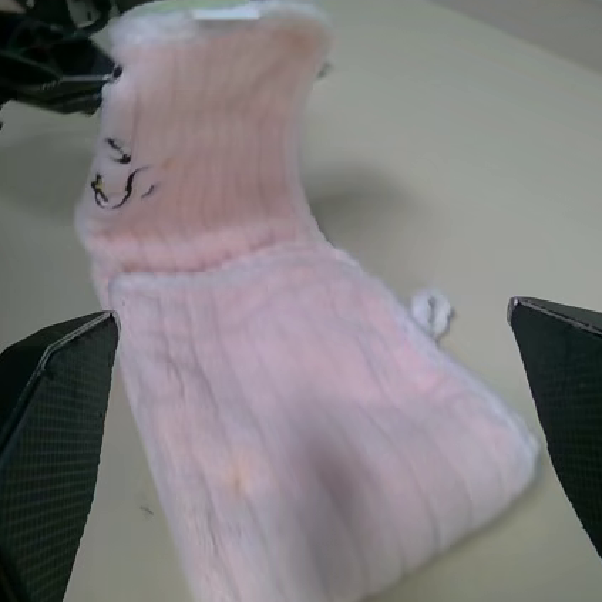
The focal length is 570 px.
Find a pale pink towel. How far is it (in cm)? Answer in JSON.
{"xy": [326, 451], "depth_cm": 20.8}
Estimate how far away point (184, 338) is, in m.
0.254
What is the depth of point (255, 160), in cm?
26.6
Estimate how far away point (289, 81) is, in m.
0.239
